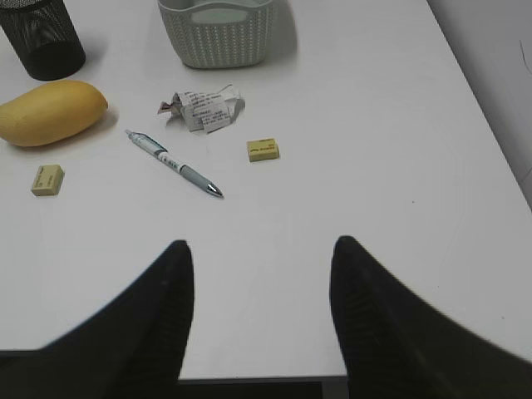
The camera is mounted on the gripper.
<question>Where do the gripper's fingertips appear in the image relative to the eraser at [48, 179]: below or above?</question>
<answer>below</answer>
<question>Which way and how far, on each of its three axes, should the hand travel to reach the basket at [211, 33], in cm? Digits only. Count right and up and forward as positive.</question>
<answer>(-5.4, 3.5, 42.0)</answer>
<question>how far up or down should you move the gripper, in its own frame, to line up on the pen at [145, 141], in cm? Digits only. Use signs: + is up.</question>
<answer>-7.2</answer>
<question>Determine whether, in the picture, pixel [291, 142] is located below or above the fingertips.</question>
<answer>above</answer>
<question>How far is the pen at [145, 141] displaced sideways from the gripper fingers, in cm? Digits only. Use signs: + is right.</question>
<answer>-12.5</answer>
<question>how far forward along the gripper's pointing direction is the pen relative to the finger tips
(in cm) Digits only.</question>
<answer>33.7</answer>
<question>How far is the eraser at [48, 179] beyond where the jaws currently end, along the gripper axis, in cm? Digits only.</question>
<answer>29.2</answer>
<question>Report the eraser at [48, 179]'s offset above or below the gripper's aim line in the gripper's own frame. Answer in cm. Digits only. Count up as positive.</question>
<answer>-9.6</answer>
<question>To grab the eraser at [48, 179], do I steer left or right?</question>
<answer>left</answer>
